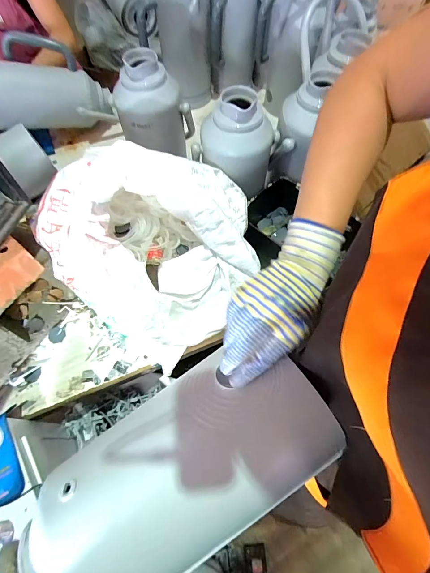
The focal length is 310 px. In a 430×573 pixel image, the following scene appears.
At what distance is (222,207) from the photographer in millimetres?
669

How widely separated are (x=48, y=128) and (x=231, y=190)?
28.36 inches

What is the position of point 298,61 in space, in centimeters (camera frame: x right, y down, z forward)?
(29.4, -79.7, 109.6)

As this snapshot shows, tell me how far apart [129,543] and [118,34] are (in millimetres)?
1780

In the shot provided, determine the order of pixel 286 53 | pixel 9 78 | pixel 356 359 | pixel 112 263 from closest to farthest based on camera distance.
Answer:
pixel 356 359
pixel 112 263
pixel 9 78
pixel 286 53

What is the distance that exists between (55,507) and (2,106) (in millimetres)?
1060

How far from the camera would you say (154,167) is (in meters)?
0.653

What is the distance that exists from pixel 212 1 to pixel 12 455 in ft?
4.325

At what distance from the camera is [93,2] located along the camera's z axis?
4.067 feet

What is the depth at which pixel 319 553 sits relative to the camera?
1057 millimetres

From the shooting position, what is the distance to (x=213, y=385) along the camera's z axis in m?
0.327

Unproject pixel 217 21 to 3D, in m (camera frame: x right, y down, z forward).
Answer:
(0.007, -0.873, 1.021)

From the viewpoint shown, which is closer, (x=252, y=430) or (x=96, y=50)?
(x=252, y=430)

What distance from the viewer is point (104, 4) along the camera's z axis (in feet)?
4.352

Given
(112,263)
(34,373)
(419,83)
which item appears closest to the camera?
(419,83)

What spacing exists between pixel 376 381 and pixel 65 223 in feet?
2.010

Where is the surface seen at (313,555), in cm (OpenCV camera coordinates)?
(33.5, 91.8, 105.6)

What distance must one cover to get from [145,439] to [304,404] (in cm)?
15.8

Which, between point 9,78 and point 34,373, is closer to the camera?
point 34,373

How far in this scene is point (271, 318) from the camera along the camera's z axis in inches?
11.52

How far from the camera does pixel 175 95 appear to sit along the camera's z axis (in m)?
0.755

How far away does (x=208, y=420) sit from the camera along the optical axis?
29.8cm

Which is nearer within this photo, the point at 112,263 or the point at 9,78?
the point at 112,263
